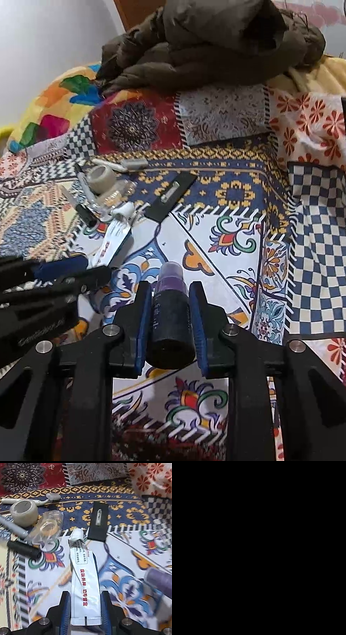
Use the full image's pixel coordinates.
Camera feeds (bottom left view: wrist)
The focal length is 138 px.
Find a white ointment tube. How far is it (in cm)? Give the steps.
Pixel: (83, 578)
Edges: (71, 577), (97, 576)
Size in pixels = √((97 - 71)² + (577 - 576)²) = 26 px
Physical size ≈ 2.5 cm
Depth = focal length × physical size / size in pixels = 138 × 2.5 / 26 = 13.3 cm
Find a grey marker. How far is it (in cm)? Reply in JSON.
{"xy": [5, 522], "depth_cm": 16.4}
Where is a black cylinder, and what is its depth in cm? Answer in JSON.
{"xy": [24, 549], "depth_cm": 15.4}
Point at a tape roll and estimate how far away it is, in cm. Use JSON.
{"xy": [24, 512], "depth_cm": 15.5}
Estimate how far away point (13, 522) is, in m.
0.165
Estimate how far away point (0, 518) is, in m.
0.166
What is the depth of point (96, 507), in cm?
20.1
